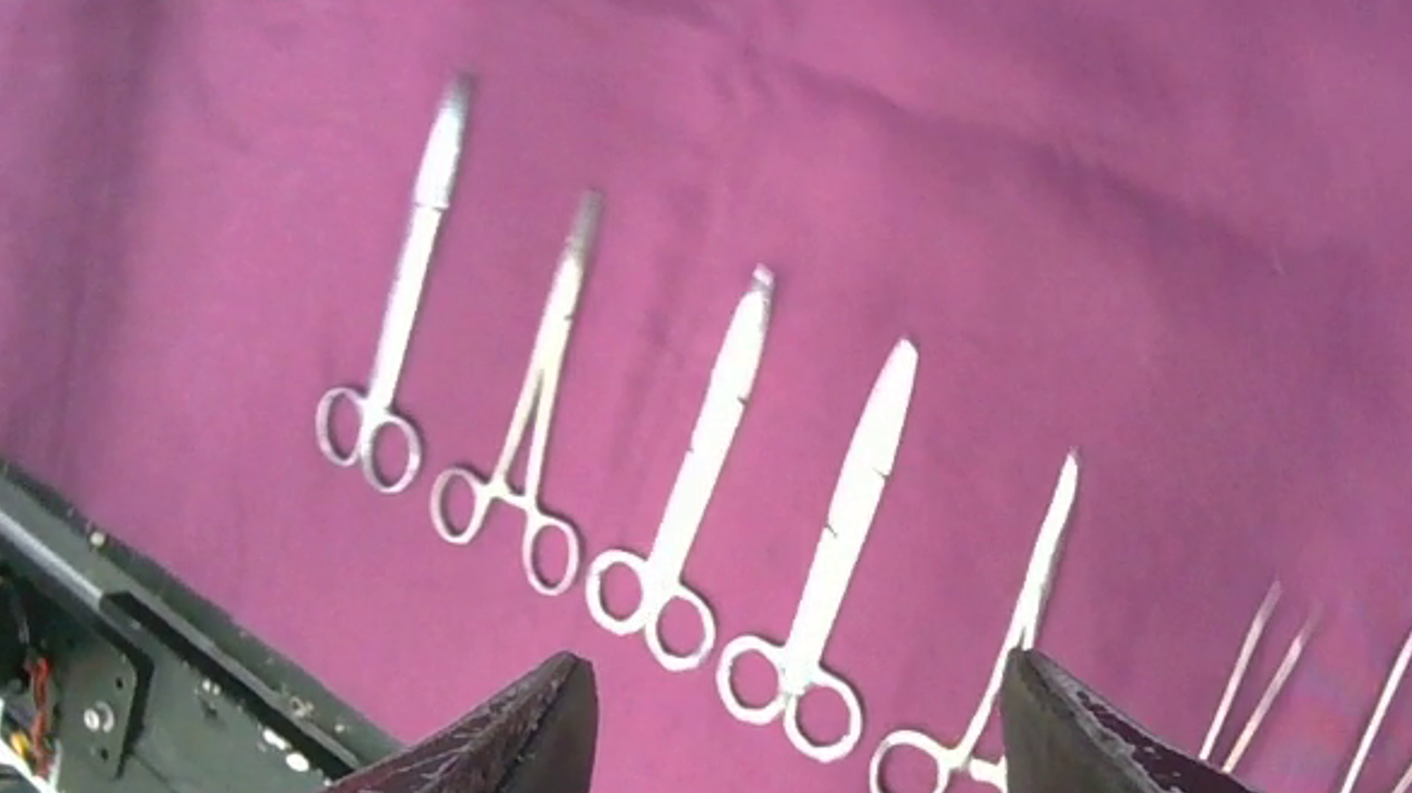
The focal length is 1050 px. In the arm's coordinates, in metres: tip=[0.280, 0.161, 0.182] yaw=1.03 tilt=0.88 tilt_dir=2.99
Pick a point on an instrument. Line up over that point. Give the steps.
Instrument: at (791, 656)
Going straight down, the gripper lands at: (1048, 564)
Error right in the picture ~ -0.084 m
Error up in the picture ~ -0.034 m
Picture right, in the arm's axes = (cos(yaw), sin(yaw)) = (cos(1.03), sin(1.03)) = (0.515, 0.857)
Picture up, in the arm's axes = (-sin(yaw), cos(yaw)) = (-0.857, 0.515)
Move = error right * picture right + error up * picture up = -0.084 * (0.515, 0.857) + (-0.034) * (-0.857, 0.515) = (-0.014, -0.089) m
New position = tip + move = (0.280, 0.161) + (-0.014, -0.089) = (0.266, 0.072) m
Length of the move = sqrt((-0.014)**2 + (-0.089)**2) = 0.090 m
Already lined up (within 0.02 m)? 0.090 >= 0.02, so no
